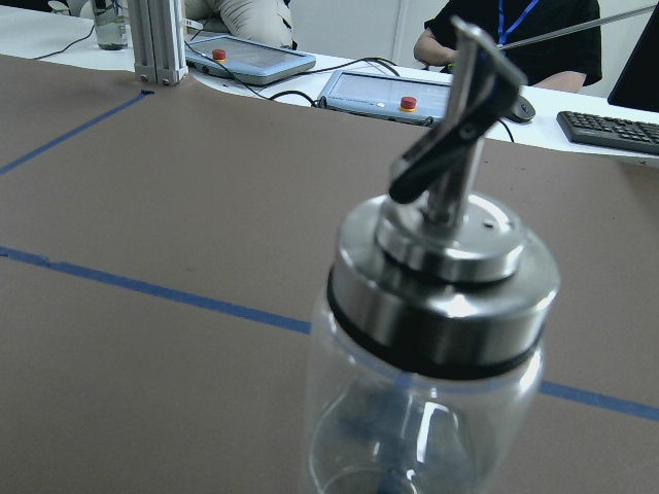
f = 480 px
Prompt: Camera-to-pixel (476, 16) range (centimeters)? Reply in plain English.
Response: The camera is separated from pixel (476, 16) by 164.2 cm.

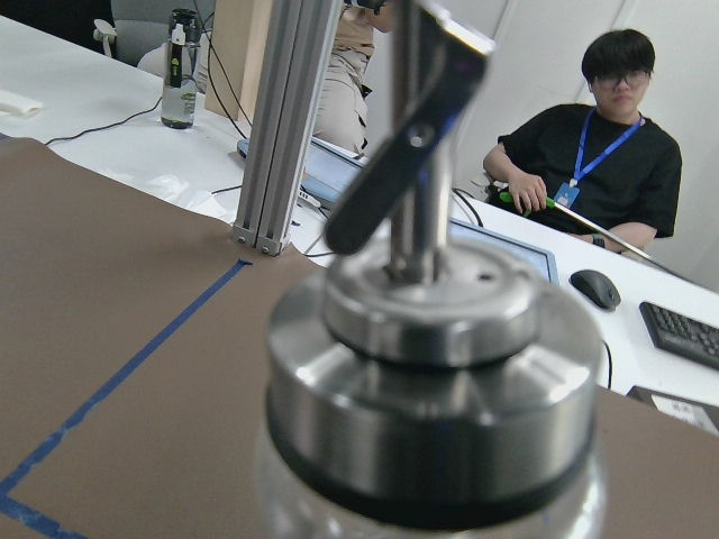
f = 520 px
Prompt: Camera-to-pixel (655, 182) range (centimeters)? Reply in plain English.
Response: The camera is separated from pixel (655, 182) by 158.6 cm.

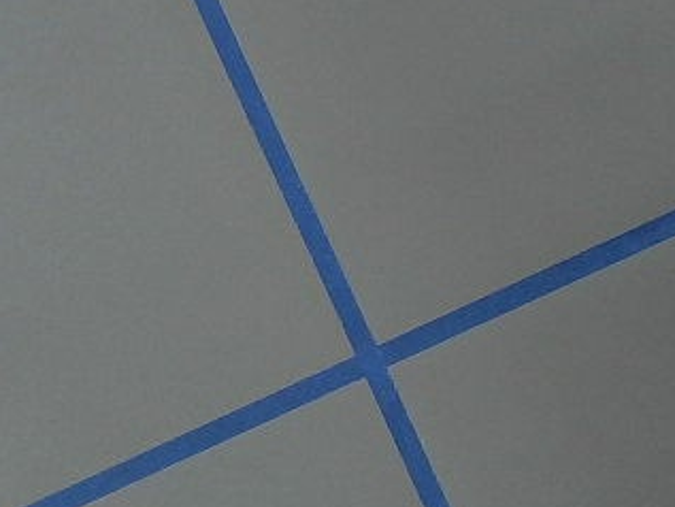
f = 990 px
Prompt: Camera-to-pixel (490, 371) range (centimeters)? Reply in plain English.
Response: The camera is separated from pixel (490, 371) by 41.5 cm.

